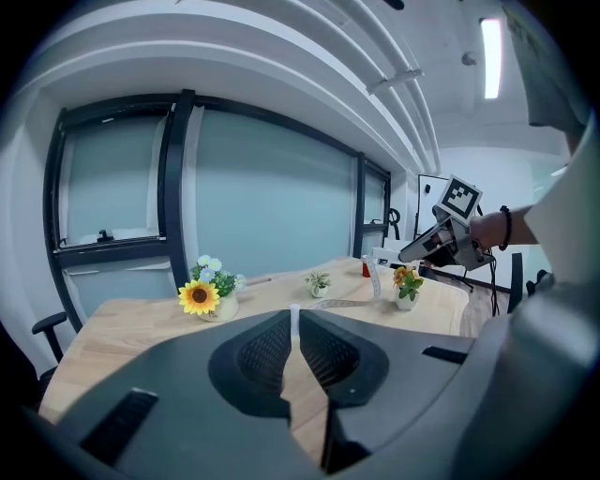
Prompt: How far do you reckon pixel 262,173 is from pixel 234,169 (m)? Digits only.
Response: 0.192

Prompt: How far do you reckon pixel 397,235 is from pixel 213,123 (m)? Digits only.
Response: 1.783

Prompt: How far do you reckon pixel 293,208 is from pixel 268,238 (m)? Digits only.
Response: 0.309

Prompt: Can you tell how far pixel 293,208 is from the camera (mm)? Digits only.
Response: 1085

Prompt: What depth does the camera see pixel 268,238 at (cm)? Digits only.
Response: 100.4

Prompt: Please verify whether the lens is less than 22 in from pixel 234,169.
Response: No

